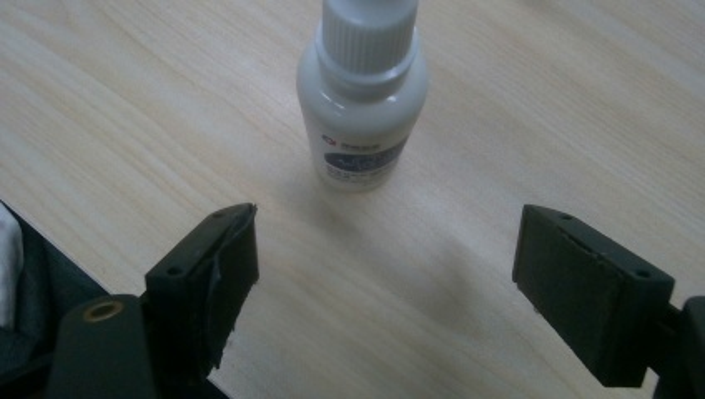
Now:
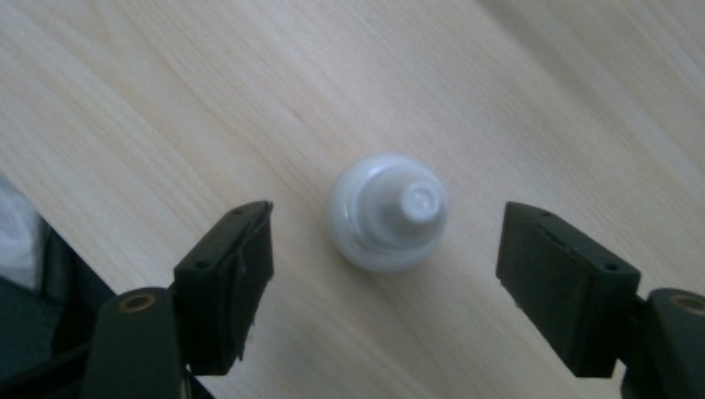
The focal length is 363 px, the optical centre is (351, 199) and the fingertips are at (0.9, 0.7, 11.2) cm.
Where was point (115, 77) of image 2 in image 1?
[78, 55]
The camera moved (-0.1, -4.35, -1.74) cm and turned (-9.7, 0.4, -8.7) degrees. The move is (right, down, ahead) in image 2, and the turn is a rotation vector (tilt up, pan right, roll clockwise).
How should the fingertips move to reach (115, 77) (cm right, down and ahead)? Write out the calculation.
Same point in image 1: (78, 55)
Lens distortion: small
With the camera's turn undone = (78, 55) rotated by (9.7, -0.4, 8.7) degrees = (79, -69)
Parallax in y = -69 − 77 = -146 px
Pixels from centre = -69 − 199 = -268 px
Depth = (focal length × move down − pixels from centre × move ahead) ÷ parallax = (363 × (-4.35) − (-268) × (-1.74)) ÷ (-146) = (-1579.05 − 466.32) ÷ (-146) = -2045.37 ÷ (-146) = 14.0 cm
Right of the camera = (x − centre x) × depth ÷ focal length = (115 − 351) × 14.0 ÷ 363 = -9.1 cm
Down from the camera = (y − centre y) × depth ÷ focal length = (77 − 199) × 14.0 ÷ 363 = -4.7 cm
Offset = (right, down, depth) − fingertips = (-9.1, -4.7, 14.0) − (0.9, 0.7, 11.2) = (-10.0, -5.4, 2.8) cm
Between the fingers? no
